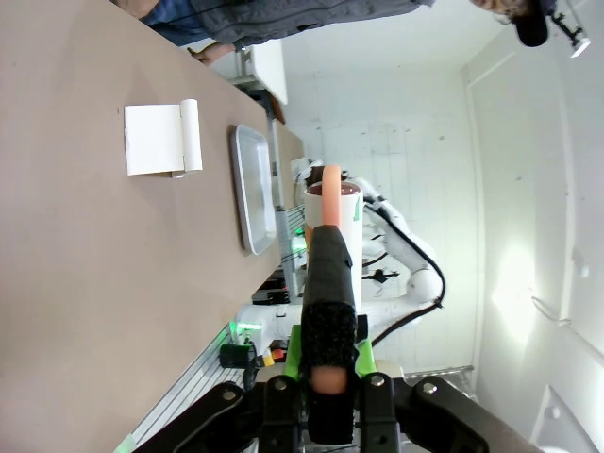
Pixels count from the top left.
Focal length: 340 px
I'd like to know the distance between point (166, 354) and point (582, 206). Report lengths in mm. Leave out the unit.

2459

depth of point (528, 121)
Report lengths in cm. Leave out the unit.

228.8

